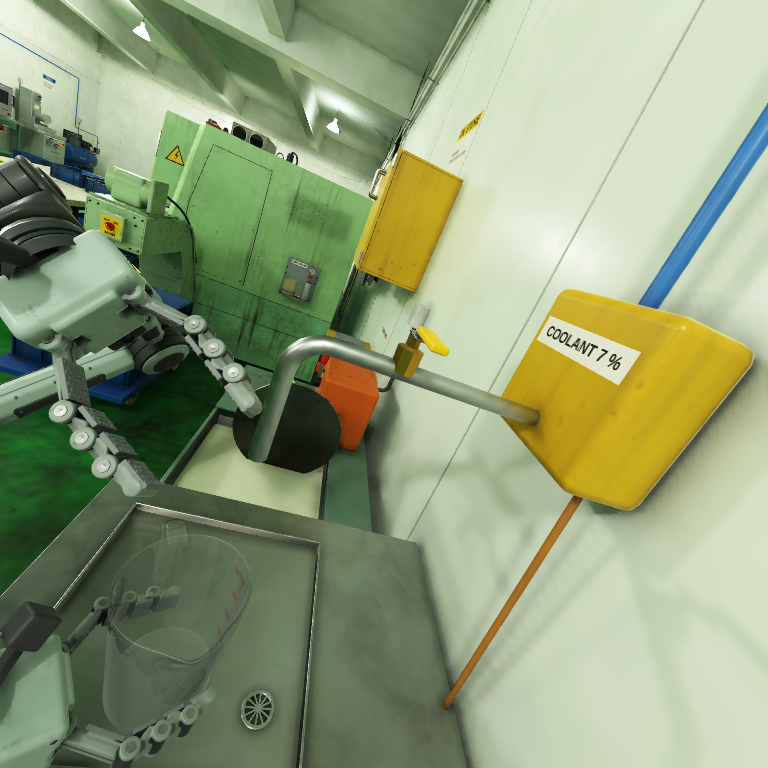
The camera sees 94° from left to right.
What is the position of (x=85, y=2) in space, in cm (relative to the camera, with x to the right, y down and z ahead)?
(-606.1, -774.6, 723.4)

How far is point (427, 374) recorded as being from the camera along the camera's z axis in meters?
0.40

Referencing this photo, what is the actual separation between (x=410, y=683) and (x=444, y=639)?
102 mm

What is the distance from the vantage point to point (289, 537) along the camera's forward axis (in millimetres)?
691

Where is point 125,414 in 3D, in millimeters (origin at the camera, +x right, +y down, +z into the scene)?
(-1529, 180, 2108)

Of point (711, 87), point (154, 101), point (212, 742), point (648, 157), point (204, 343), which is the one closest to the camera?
point (204, 343)

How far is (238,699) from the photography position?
45.4 cm

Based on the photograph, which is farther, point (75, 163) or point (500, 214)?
point (75, 163)

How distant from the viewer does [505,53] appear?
5.004 feet

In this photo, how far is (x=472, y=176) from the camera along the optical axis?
1.40 meters

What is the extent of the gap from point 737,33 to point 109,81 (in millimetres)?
15050

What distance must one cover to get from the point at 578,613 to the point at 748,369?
31.2 cm

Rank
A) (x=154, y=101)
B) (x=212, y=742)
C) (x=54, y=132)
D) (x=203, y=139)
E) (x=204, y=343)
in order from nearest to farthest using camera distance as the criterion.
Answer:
(x=204, y=343) < (x=212, y=742) < (x=203, y=139) < (x=54, y=132) < (x=154, y=101)

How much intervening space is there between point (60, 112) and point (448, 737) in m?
14.26

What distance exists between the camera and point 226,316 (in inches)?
122.77

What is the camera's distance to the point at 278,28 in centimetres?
454.6

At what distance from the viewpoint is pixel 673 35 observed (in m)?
0.57

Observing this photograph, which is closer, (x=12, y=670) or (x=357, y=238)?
(x=12, y=670)

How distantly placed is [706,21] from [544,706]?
3.117 feet

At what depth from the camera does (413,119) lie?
4921 mm

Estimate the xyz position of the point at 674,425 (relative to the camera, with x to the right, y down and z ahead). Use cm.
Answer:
(27.7, 4.0, 34.0)

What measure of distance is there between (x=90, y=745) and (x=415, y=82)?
6744 mm

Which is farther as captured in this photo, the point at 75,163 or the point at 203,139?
the point at 75,163
